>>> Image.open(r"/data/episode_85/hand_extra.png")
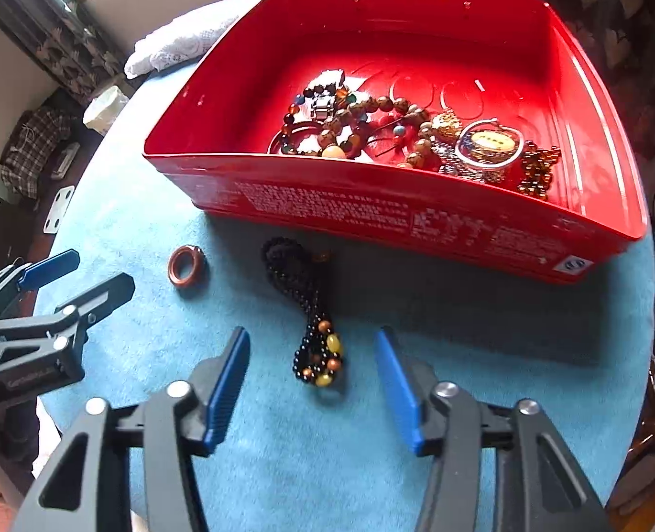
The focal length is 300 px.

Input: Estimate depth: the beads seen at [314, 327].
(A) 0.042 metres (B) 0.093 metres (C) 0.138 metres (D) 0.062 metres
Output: (C) 0.138 metres
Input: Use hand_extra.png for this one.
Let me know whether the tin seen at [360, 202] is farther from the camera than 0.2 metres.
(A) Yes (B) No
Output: (B) No
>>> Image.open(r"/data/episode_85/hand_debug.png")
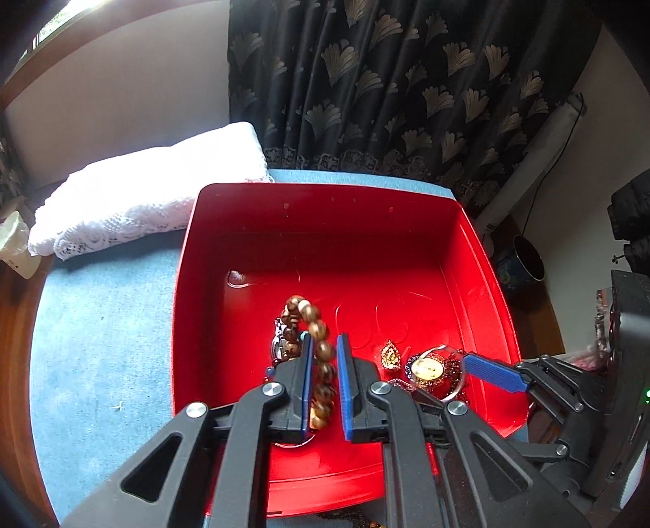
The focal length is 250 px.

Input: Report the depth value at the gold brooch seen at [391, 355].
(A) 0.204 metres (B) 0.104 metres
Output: (A) 0.204 metres
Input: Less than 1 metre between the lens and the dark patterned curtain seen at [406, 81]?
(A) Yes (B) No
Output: (A) Yes
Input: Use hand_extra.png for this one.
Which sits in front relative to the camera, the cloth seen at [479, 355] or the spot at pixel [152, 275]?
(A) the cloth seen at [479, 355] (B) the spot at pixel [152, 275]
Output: (A) the cloth seen at [479, 355]
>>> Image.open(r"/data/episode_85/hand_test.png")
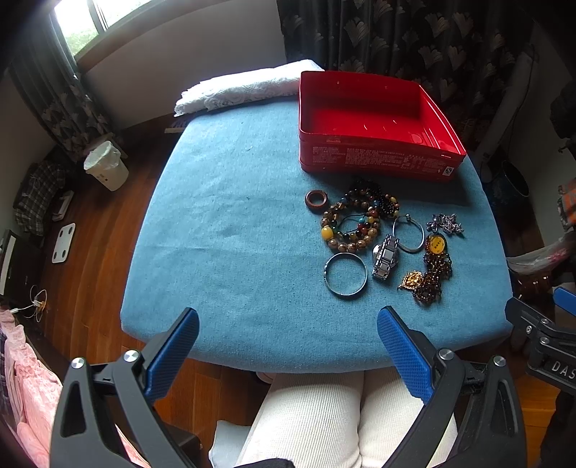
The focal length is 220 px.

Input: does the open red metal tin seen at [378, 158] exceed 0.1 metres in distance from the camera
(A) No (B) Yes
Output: (B) Yes
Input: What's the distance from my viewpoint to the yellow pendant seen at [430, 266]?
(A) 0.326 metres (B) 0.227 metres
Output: (B) 0.227 metres
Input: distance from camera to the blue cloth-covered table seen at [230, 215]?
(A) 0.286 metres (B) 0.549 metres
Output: (A) 0.286 metres
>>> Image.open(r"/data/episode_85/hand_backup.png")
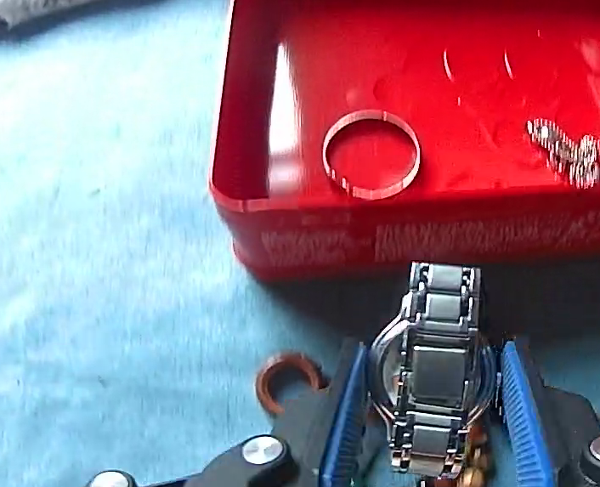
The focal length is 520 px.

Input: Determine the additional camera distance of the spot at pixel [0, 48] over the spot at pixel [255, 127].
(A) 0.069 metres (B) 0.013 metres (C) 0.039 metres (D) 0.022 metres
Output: (A) 0.069 metres
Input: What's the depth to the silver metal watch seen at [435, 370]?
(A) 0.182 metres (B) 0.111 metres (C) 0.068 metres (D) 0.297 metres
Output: (B) 0.111 metres
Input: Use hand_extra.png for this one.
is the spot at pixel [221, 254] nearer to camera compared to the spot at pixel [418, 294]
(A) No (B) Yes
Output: (A) No
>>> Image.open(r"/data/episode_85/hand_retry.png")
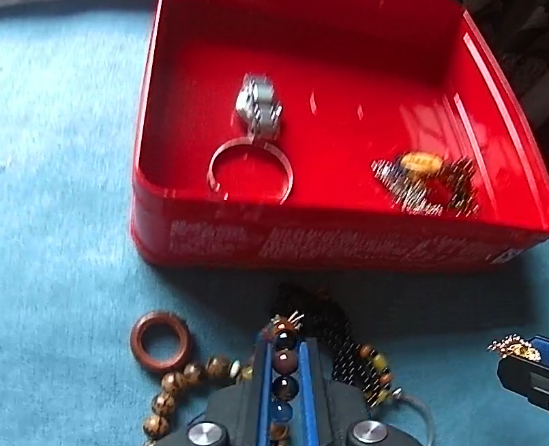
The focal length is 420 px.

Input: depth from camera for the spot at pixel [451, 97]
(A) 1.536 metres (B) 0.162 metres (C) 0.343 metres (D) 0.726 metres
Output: (C) 0.343 metres
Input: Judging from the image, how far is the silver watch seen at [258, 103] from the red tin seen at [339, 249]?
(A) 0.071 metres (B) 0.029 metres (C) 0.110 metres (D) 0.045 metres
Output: (C) 0.110 metres
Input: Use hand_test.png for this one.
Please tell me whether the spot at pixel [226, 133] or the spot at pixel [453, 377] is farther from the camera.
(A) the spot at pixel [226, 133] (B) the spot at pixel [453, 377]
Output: (A) the spot at pixel [226, 133]
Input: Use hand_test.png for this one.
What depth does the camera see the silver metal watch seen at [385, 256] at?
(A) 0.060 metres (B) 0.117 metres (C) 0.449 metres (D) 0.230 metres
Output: (D) 0.230 metres
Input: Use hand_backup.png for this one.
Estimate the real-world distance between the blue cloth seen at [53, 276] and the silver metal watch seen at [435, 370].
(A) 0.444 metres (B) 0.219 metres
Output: (B) 0.219 metres
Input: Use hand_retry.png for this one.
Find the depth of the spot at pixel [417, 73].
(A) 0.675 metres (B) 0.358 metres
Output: (B) 0.358 metres
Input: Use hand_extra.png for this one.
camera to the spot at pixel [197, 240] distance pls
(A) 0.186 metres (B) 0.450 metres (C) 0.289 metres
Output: (A) 0.186 metres
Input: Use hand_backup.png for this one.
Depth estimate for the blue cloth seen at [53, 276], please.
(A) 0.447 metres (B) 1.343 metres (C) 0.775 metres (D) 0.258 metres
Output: (D) 0.258 metres
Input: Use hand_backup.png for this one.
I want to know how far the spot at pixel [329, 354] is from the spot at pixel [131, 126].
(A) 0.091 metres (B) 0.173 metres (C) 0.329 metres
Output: (B) 0.173 metres
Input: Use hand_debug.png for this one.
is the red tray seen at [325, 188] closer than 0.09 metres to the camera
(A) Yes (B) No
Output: (B) No
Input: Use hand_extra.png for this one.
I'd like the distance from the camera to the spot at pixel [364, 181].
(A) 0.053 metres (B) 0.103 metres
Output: (B) 0.103 metres
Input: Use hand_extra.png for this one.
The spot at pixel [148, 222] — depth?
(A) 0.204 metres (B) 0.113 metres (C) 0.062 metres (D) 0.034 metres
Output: (A) 0.204 metres
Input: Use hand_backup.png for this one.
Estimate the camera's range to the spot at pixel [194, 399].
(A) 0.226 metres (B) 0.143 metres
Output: (A) 0.226 metres
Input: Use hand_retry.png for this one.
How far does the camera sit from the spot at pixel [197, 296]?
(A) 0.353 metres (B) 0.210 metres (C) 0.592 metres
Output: (B) 0.210 metres
